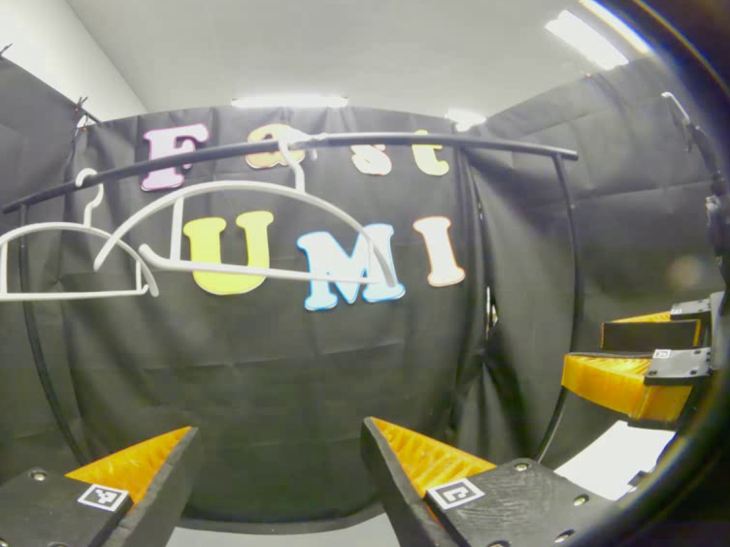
How much farther from the camera is the point at <400, 94> than the point at <324, 241>, in mm? Answer: 1329 mm
Is the black rail seen at <358, 139> less than 200 mm out from the lens? Answer: No
closer to camera: the point at <451, 247> or the point at <263, 66>? Answer: The point at <451, 247>
What's the z-distance of the point at <316, 444> from the camera, in mm? Answer: 943 mm
Work out how far the point at <231, 497> is from the camera's viewpoint. In mm, please. Answer: 814 mm
